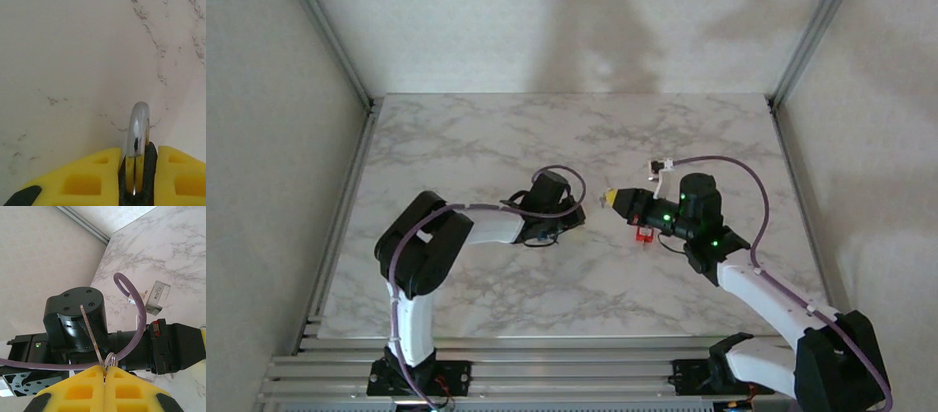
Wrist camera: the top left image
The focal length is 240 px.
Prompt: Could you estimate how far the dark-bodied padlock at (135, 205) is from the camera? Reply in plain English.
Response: I'd say 67 mm.

